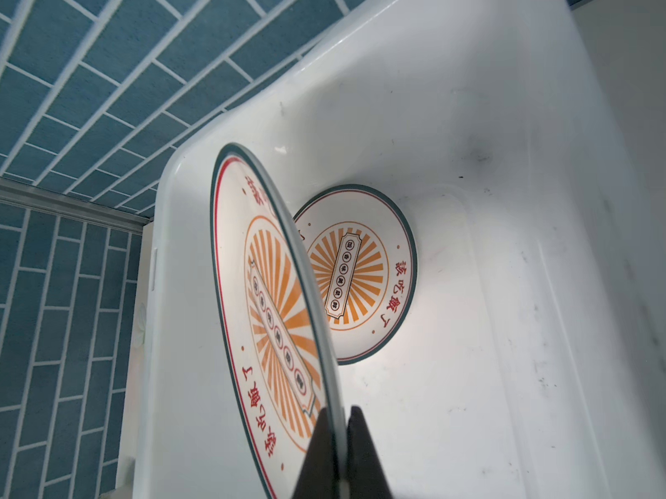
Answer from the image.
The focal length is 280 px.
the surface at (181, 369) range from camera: 243 mm.
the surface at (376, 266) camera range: 281 mm.
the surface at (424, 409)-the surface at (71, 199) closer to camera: The surface at (424, 409).
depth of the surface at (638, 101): 208 mm.
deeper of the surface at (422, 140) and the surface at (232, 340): The surface at (422, 140).
